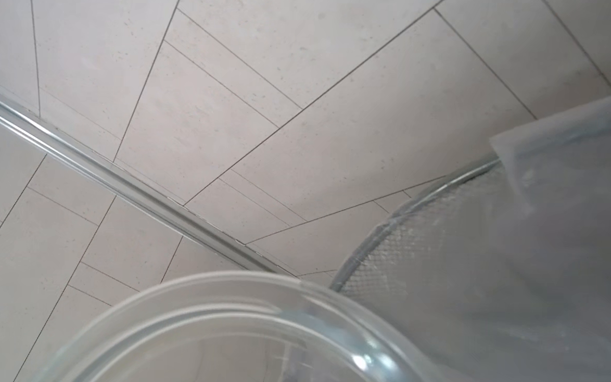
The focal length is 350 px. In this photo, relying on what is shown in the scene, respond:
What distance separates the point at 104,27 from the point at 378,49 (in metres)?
0.24

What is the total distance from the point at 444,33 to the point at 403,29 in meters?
0.02

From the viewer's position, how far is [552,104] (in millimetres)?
256

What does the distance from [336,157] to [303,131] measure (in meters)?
0.04

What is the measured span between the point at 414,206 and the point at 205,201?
38.5cm

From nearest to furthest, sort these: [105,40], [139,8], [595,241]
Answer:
1. [595,241]
2. [139,8]
3. [105,40]

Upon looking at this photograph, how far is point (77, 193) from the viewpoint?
506 millimetres

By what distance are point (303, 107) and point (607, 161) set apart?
8.02 inches

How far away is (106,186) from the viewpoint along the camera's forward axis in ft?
1.74

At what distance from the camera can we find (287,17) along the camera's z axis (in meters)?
0.25

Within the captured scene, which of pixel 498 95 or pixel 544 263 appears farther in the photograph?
pixel 498 95

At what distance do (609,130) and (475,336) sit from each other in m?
0.11

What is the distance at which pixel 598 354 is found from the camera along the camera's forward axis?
0.19 m

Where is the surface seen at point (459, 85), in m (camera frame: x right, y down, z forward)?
(0.097, -0.063, 0.263)

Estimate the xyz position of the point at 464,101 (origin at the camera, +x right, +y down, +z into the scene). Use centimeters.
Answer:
(10.3, -5.5, 27.3)

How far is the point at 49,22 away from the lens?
0.31 meters

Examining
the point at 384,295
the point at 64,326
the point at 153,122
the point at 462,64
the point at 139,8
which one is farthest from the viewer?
the point at 64,326

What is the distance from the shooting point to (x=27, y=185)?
1.529 ft

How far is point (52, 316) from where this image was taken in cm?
45.0

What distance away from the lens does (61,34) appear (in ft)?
1.05

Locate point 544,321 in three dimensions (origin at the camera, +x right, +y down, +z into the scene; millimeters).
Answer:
(115, 61, 199)

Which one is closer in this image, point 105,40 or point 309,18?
point 309,18

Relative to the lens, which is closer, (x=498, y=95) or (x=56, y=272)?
(x=498, y=95)
